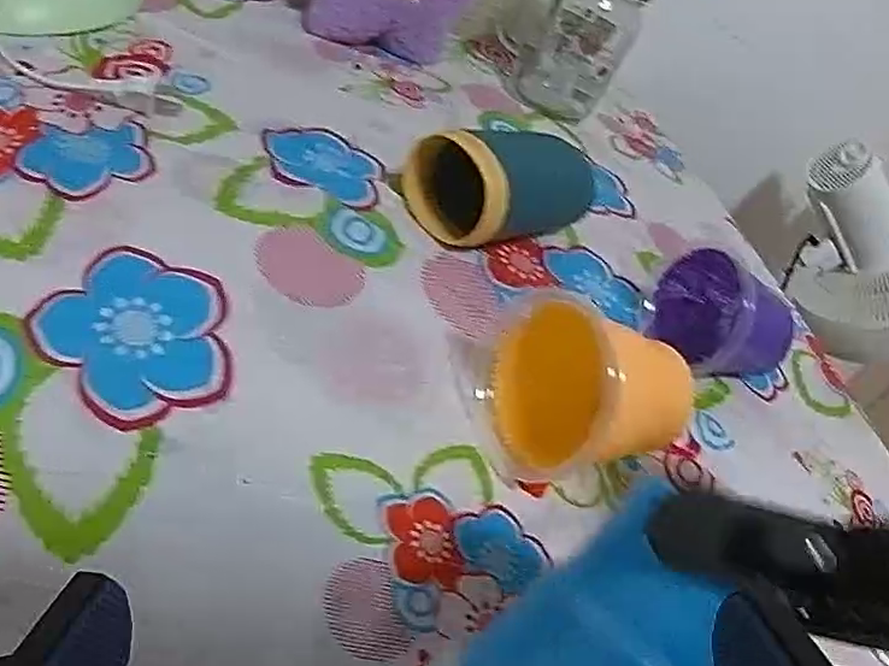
Prompt: In this photo, which way should my eyes move to go from the orange cup at pixel (586, 400) to the purple cup at pixel (724, 310), right or left?
Options: right | left
Response: right

Prompt: If the camera were pointing due north, would the purple cup at pixel (724, 310) be east or west of the teal cup at pixel (495, 189)?
Options: west | east
Response: east

